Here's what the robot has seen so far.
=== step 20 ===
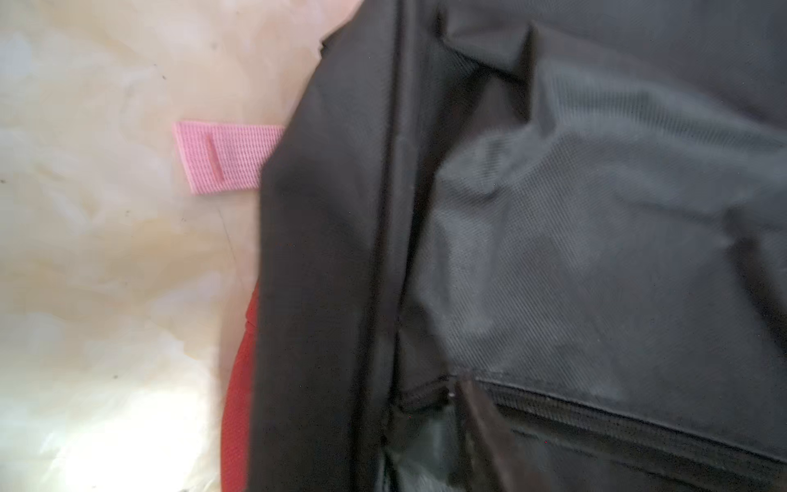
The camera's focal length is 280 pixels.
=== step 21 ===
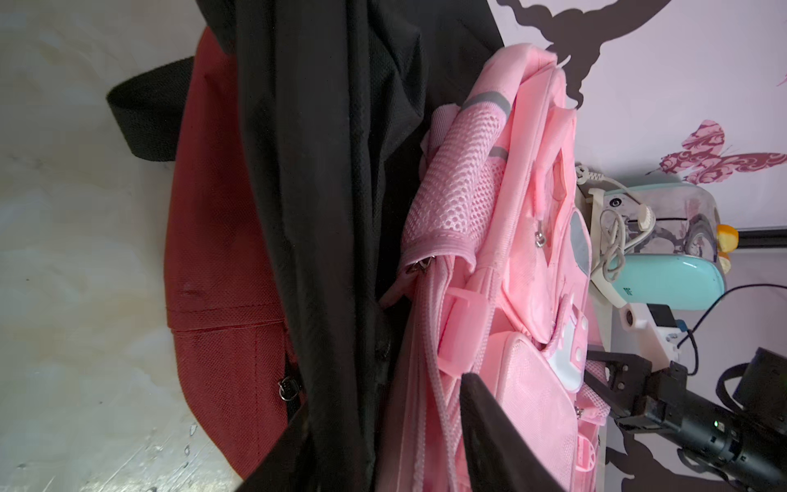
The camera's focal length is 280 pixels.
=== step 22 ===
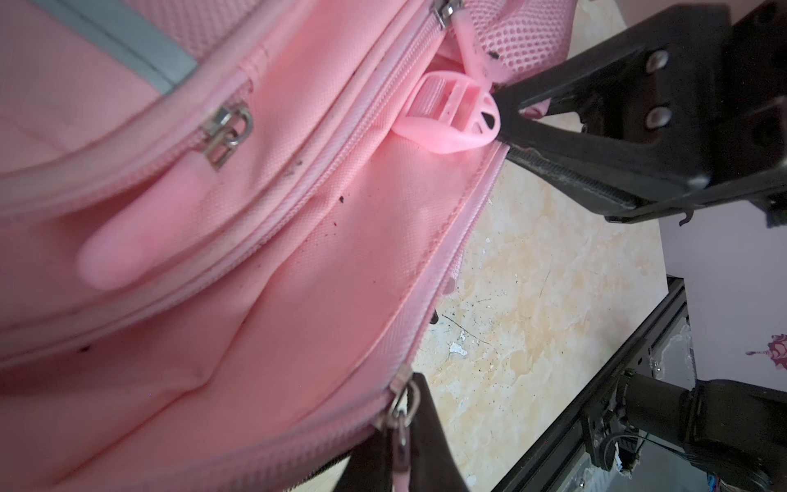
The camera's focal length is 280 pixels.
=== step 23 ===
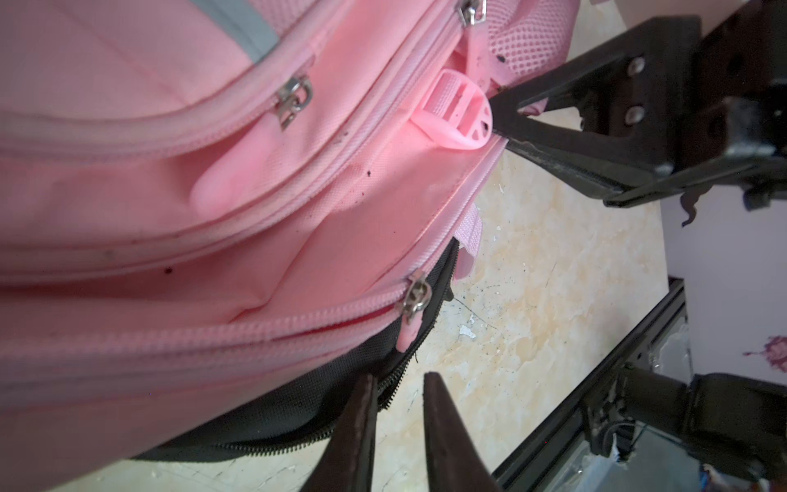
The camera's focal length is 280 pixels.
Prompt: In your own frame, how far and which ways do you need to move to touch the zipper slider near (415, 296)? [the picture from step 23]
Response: Right: 7 millimetres; up: 25 millimetres; forward: 18 millimetres

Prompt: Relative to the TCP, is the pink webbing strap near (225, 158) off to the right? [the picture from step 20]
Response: No

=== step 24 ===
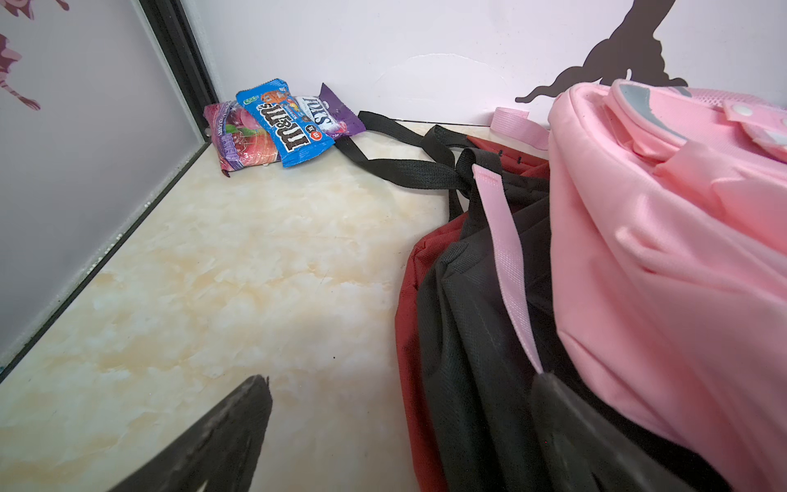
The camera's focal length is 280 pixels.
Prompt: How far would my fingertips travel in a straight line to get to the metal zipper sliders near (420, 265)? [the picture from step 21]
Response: Around 46 millimetres

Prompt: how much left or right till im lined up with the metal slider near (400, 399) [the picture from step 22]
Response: Right: 1 millimetre

